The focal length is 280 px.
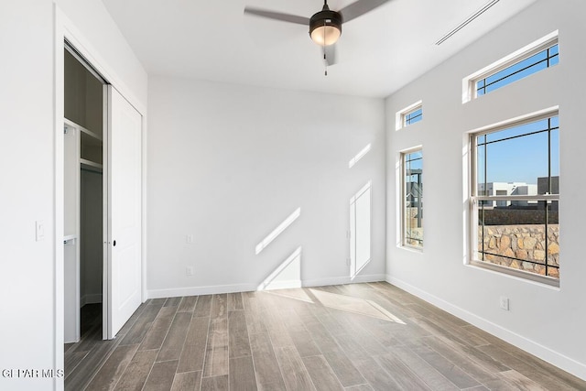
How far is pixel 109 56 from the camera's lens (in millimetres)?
2602

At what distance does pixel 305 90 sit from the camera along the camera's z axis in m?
4.35

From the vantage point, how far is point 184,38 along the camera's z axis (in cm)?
298

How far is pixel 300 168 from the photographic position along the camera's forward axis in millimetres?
4344

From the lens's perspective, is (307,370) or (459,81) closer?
(307,370)

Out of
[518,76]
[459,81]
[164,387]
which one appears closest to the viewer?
[164,387]

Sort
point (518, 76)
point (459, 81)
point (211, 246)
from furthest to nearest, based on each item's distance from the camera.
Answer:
point (211, 246) > point (459, 81) > point (518, 76)

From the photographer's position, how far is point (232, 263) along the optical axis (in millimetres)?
4066

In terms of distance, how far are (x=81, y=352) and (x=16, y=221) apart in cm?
171

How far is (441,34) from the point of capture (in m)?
2.89

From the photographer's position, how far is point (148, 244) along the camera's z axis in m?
3.80

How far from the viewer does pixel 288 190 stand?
429 cm

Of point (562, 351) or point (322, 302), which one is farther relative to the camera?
point (322, 302)

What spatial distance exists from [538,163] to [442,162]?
1014mm

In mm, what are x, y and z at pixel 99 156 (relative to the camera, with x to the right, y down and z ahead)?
(-2506, -510, 3654)

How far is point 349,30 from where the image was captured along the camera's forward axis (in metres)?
2.81

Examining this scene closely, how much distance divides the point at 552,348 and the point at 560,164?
150 centimetres

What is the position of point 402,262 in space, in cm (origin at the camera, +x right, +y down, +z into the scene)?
(166, 101, 428)

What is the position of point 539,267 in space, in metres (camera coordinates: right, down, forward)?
(2.24, 0.66, 2.57)

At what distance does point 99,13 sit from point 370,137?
3742mm

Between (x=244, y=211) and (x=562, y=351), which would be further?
(x=244, y=211)

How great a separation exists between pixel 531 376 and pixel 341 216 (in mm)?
2780

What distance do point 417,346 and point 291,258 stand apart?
2.10 metres
